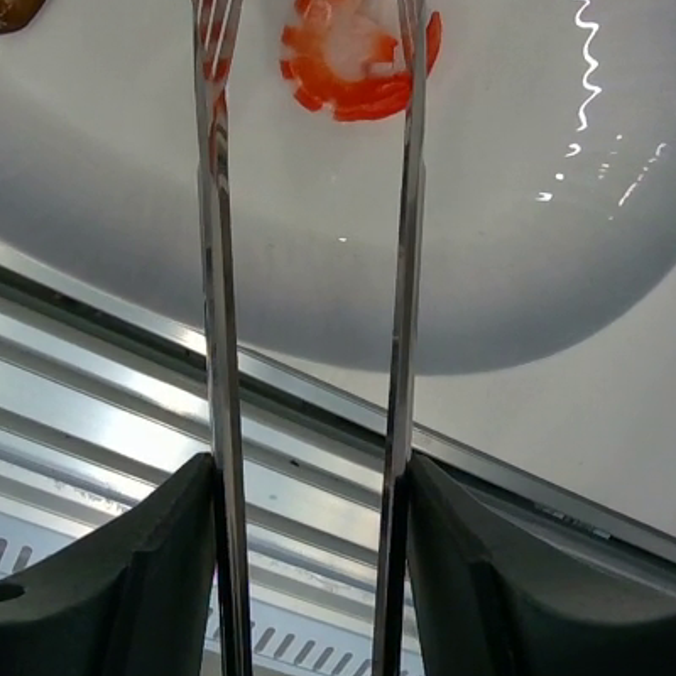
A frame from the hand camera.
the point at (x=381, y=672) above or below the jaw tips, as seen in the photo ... below
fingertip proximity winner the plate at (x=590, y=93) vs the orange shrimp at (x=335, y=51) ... orange shrimp
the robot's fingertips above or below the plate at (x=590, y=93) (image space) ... below
